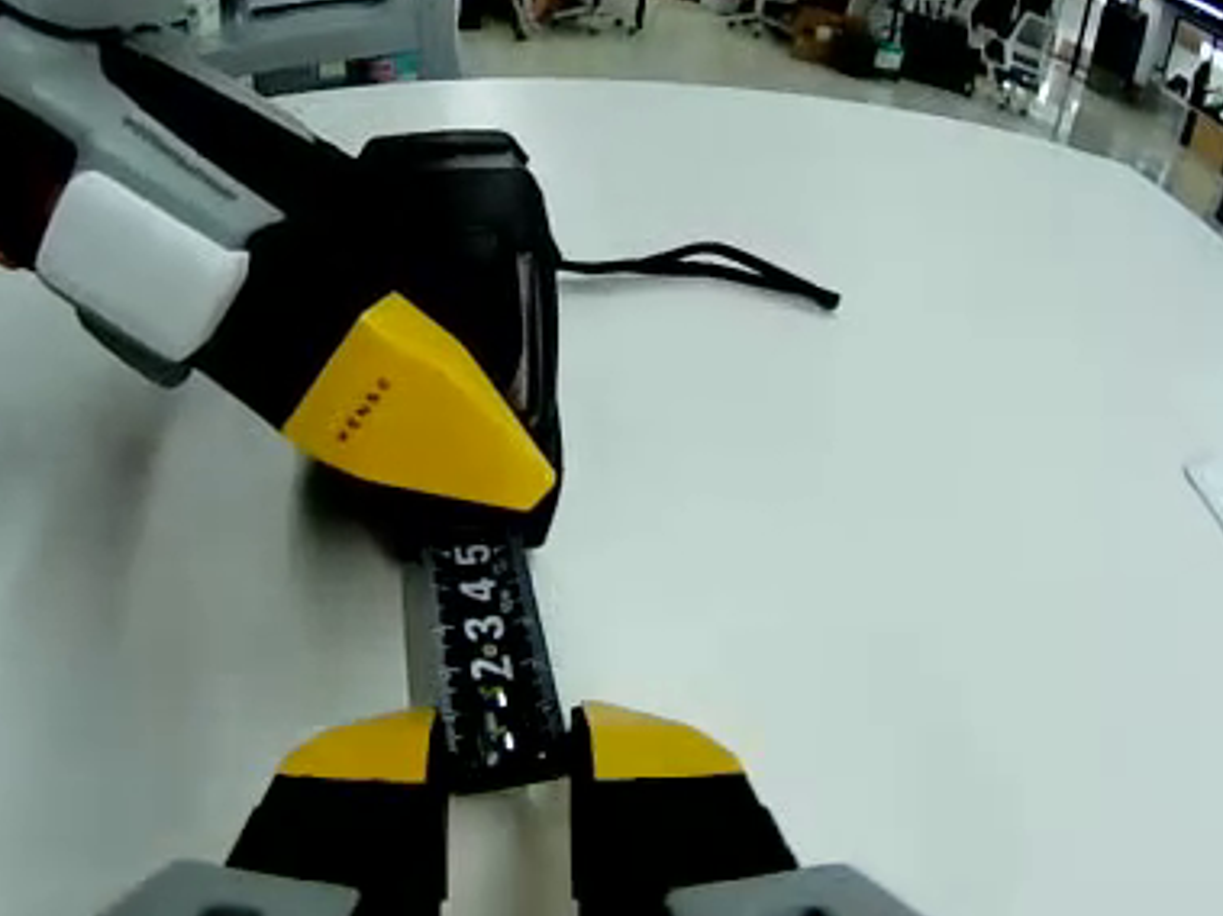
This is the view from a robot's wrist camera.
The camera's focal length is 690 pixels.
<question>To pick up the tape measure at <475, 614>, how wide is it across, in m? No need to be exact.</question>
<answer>~0.02 m.</answer>
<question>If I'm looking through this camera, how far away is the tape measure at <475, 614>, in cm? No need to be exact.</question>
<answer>~13 cm.</answer>
